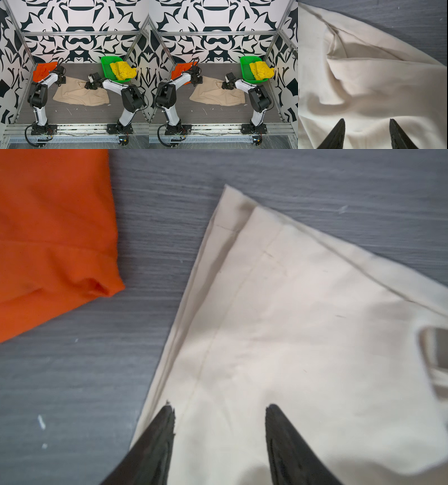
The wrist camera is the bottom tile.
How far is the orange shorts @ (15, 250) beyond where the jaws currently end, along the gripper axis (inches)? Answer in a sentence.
Only counting the approach direction, the orange shorts @ (15, 250) is forward of the fingertip plane by 1.5 in.

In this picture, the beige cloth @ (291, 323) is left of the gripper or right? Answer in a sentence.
To line up with the beige cloth @ (291, 323), the gripper must shift right.

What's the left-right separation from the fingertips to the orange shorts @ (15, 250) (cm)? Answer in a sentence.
To line the gripper up with the orange shorts @ (15, 250), it needs to move 10.1 cm left.

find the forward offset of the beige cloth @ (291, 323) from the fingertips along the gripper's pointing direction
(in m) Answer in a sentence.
The forward distance from the fingertips along the gripper's pointing direction to the beige cloth @ (291, 323) is 0.066 m.

